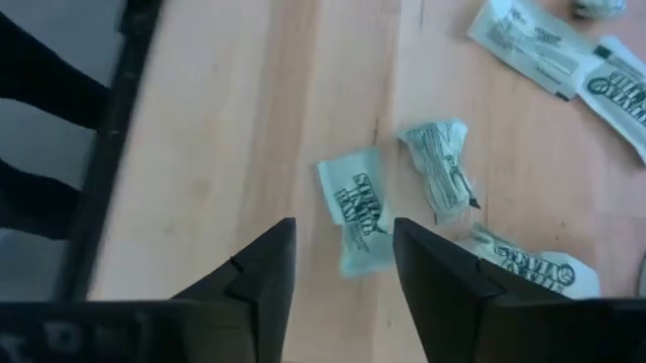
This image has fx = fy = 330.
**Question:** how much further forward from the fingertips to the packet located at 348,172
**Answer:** 54 millimetres.

